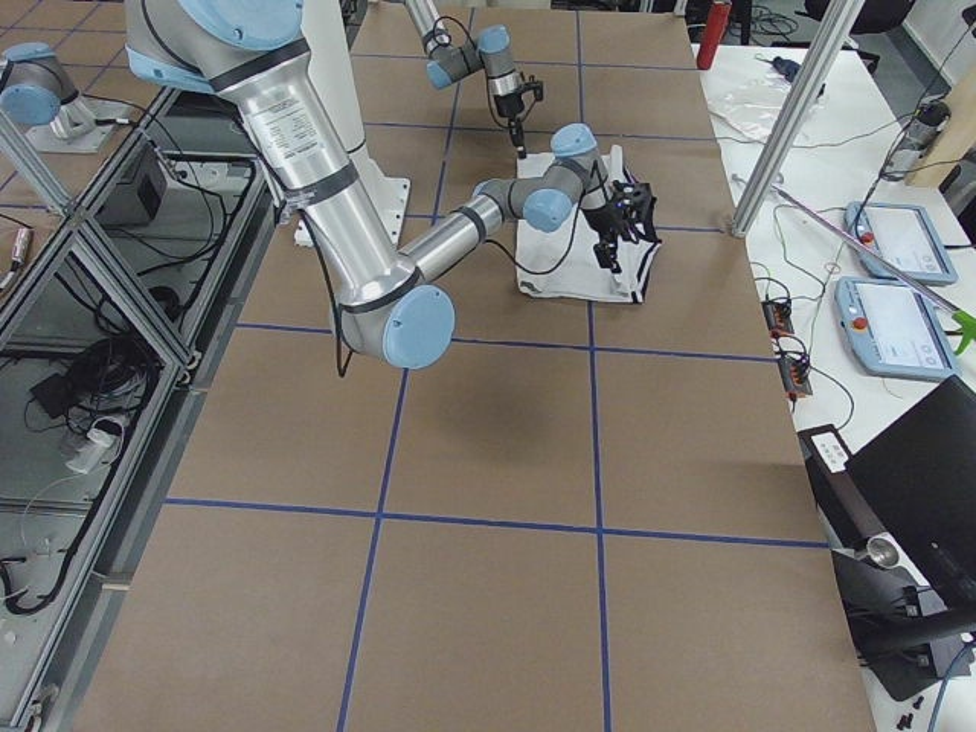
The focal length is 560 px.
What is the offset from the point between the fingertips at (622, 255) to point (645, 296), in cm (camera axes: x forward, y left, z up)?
9.3, -7.6, -8.0
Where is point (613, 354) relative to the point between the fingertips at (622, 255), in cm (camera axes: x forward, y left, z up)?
0.4, 1.9, -21.6
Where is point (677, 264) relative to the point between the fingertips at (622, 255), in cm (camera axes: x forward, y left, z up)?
16.7, -17.6, 0.8
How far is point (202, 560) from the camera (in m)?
0.978
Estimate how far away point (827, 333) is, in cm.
139.7
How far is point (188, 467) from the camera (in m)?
1.074
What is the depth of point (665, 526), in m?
1.012
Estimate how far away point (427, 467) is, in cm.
107.8
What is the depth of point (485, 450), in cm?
109.8
